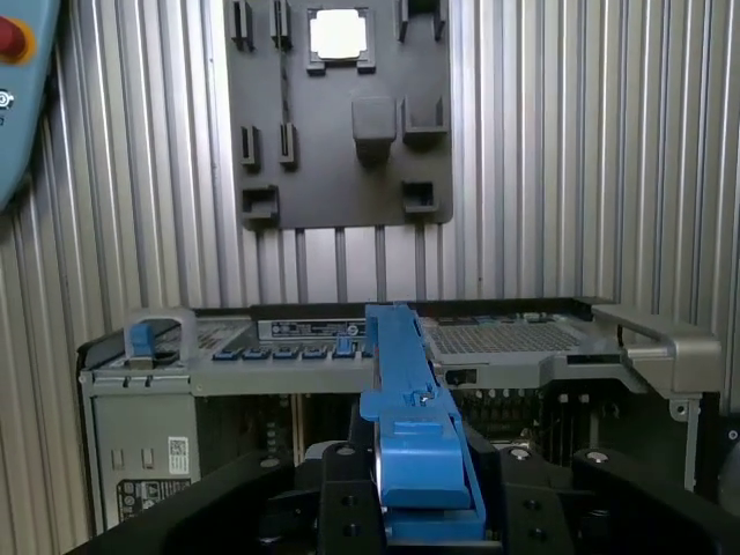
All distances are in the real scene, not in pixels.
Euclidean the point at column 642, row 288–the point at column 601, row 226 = 0.07m
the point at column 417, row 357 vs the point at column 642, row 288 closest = the point at column 417, row 357
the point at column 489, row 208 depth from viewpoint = 0.45m
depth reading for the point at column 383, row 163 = 0.44m
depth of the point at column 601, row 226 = 0.45m
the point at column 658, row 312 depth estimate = 0.46m
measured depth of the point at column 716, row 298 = 0.45m
